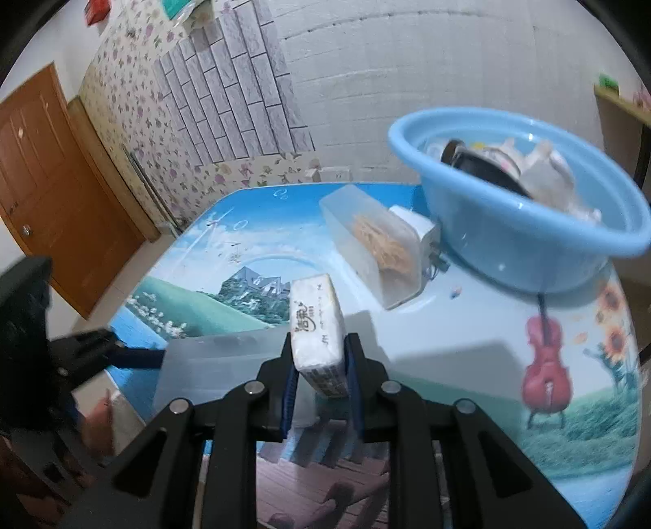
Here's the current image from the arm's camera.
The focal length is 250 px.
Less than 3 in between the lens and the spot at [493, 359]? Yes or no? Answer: no
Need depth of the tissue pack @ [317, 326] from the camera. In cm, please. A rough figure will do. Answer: about 10 cm
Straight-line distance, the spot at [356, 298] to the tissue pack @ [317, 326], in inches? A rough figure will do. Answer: about 4 in
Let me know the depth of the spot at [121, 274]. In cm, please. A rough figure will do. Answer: about 153 cm
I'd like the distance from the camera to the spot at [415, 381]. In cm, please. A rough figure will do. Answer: about 13 cm
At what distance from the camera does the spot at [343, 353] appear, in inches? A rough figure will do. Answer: about 4 in
